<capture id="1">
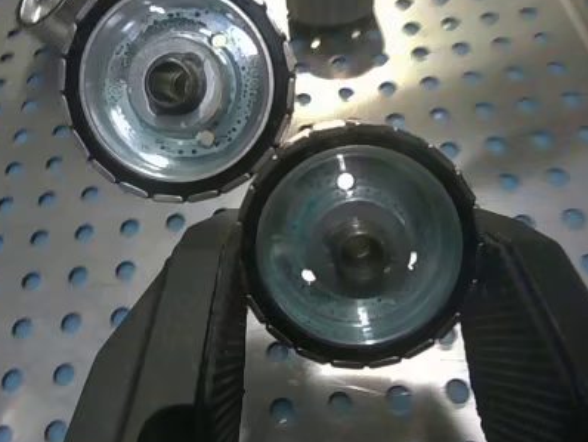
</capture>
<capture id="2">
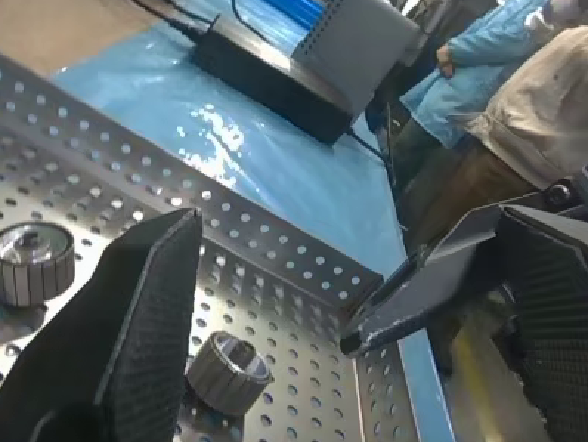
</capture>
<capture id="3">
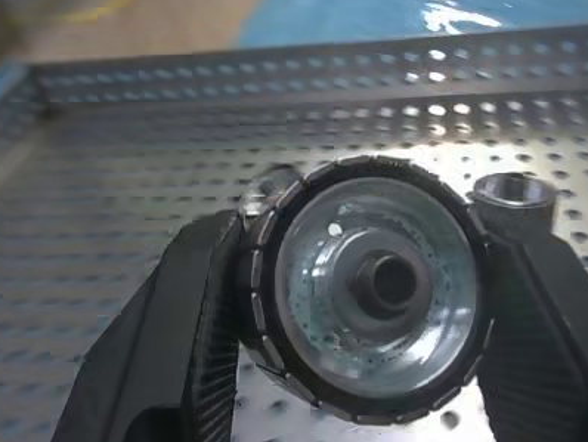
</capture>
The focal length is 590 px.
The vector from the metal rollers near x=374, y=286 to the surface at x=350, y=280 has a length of 0.4 cm.
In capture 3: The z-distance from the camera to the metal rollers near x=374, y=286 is 8.7 cm.
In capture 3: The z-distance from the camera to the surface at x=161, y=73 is 37.0 cm.
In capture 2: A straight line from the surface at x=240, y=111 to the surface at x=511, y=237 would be 53.9 cm long.
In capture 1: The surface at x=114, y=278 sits 17.2 cm from the camera.
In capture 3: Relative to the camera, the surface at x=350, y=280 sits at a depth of 9.0 cm.
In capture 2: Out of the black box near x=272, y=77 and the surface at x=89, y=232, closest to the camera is the surface at x=89, y=232.
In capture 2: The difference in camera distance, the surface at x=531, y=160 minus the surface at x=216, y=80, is 50.2 cm.
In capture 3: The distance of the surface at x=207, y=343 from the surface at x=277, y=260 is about 2.0 cm.
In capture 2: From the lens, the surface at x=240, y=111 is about 61.9 cm away.
